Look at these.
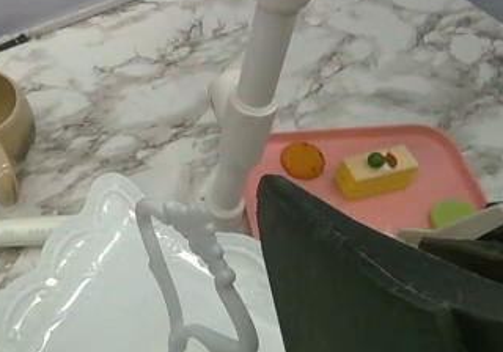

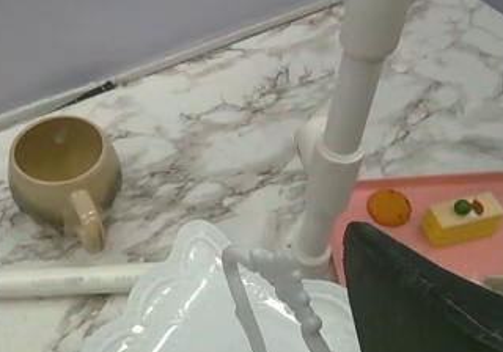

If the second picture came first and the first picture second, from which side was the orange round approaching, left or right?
Right
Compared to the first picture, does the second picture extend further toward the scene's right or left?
Left
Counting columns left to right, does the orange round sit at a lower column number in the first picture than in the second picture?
Yes
